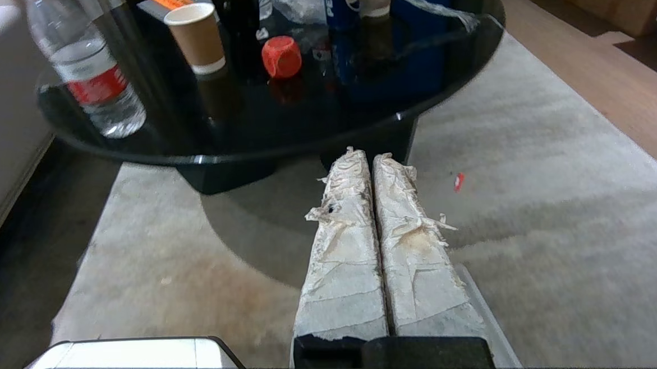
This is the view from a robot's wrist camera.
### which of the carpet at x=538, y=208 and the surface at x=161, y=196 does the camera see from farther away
The surface at x=161, y=196, by depth.

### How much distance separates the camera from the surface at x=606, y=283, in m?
Roughly 0.711 m.

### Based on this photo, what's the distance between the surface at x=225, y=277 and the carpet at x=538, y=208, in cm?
approx 76.7 cm

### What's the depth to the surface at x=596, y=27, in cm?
Approximately 144.3 cm.

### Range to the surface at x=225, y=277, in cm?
The depth is 84.6 cm.

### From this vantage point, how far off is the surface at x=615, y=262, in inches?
It's 29.1 in away.

